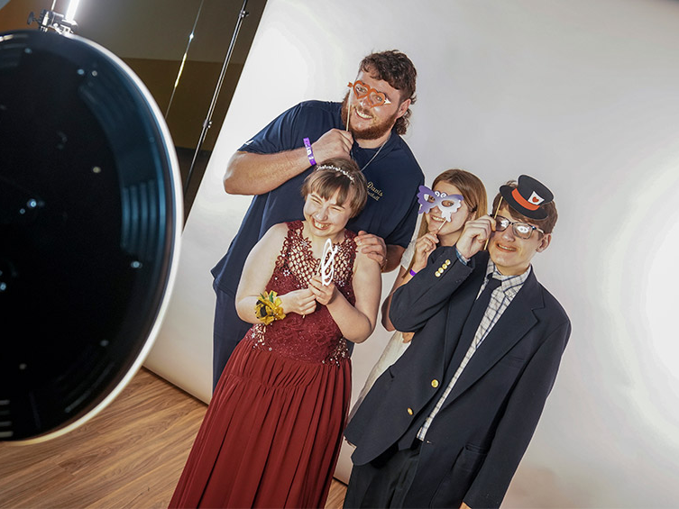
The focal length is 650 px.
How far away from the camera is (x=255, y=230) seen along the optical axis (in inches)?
111

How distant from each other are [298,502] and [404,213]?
46.4 inches

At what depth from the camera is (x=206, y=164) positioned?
10.5 feet

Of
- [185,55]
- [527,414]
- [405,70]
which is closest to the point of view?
[527,414]

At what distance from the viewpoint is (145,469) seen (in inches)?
109

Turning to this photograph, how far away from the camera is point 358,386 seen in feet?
8.76

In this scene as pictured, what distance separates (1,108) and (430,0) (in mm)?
2240

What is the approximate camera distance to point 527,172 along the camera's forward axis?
7.96 feet

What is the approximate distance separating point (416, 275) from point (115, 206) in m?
1.89

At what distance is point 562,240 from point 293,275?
1.01m

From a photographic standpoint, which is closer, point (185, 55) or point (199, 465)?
point (199, 465)

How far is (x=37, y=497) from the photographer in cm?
240

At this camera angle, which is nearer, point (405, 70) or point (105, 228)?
point (105, 228)

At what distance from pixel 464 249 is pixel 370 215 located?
42cm

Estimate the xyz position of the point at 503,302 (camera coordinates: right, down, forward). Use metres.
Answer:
(0.57, 0.17, 2.27)

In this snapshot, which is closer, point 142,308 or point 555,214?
point 142,308

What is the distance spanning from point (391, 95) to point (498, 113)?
44 centimetres

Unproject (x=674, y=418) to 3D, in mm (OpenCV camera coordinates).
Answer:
(1149, 563, 2240)

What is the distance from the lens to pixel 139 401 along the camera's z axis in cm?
328

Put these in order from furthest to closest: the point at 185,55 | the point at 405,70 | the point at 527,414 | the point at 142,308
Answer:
the point at 185,55, the point at 405,70, the point at 527,414, the point at 142,308

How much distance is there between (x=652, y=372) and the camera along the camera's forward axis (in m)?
2.27

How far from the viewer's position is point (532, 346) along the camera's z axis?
2229 millimetres

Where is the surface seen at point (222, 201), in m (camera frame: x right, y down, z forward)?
(-0.56, -0.26, 3.09)
